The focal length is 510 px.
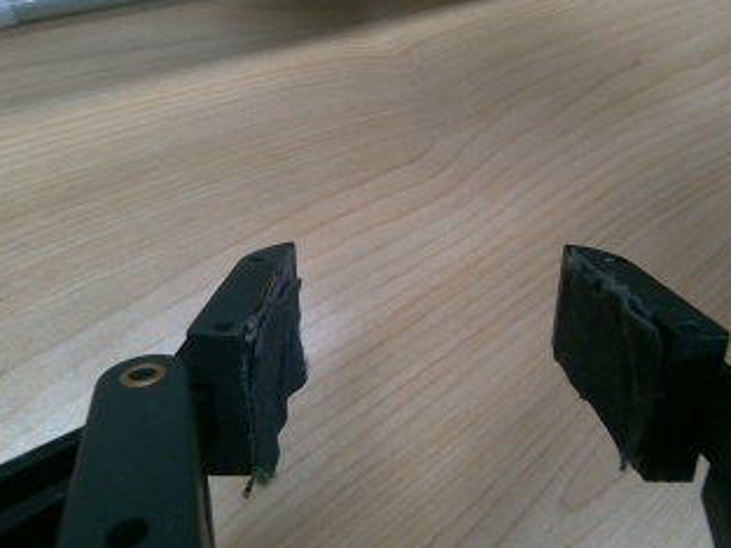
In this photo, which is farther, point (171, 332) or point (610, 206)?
point (610, 206)

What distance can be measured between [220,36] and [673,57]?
25.2cm

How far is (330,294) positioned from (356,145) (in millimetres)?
65

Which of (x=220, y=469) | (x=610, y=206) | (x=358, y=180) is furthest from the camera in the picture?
(x=610, y=206)

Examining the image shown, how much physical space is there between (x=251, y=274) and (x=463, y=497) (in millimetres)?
99

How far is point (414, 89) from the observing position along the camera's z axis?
8.65 inches

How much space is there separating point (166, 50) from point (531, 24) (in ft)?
0.60

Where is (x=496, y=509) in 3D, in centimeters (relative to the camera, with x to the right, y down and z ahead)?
(3.8, 6.9, 14.7)

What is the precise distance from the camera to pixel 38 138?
166 millimetres

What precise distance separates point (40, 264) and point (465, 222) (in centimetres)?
14.1

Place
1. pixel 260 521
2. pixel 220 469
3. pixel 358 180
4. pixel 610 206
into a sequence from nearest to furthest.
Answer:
pixel 220 469 < pixel 260 521 < pixel 358 180 < pixel 610 206

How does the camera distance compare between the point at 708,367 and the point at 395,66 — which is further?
the point at 395,66

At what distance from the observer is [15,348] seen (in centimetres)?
13.6

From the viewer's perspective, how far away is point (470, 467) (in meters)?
0.15

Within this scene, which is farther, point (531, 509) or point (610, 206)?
point (610, 206)

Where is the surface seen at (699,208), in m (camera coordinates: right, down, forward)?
(0.156, -0.031, 0.231)

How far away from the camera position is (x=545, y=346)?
177 mm

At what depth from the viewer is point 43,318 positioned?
0.464ft

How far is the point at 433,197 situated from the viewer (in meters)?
0.20

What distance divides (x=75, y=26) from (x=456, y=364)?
18.6 cm

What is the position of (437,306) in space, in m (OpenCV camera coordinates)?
(0.025, 0.011, 0.174)

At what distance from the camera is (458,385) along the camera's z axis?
162 millimetres

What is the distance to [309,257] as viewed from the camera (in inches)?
6.71
